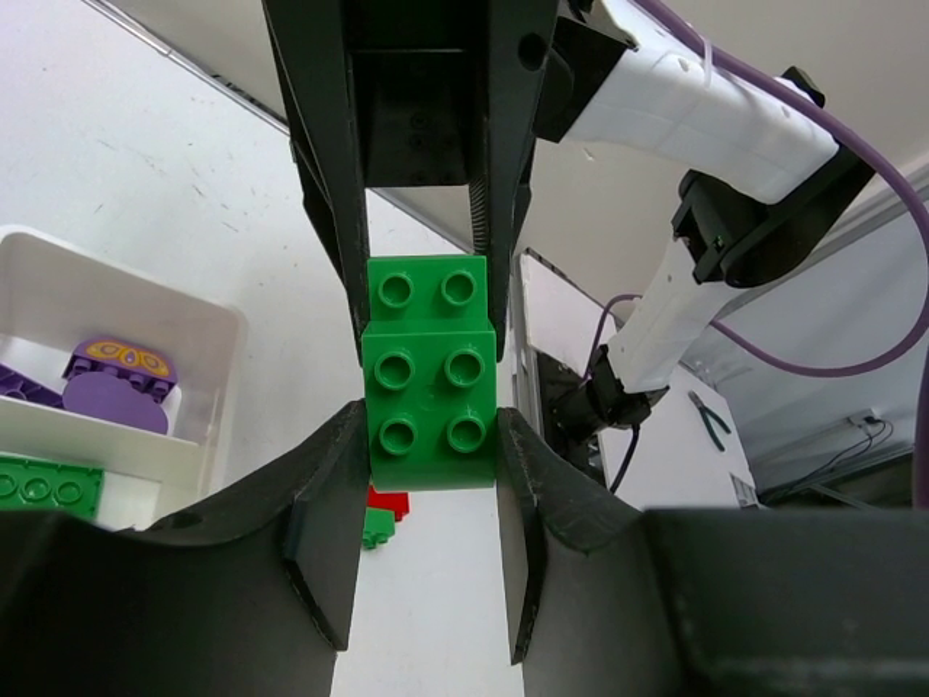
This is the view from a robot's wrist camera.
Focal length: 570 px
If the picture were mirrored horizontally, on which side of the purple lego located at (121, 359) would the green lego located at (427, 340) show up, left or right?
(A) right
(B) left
B

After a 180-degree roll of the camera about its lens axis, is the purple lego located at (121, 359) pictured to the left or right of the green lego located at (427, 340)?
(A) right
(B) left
A

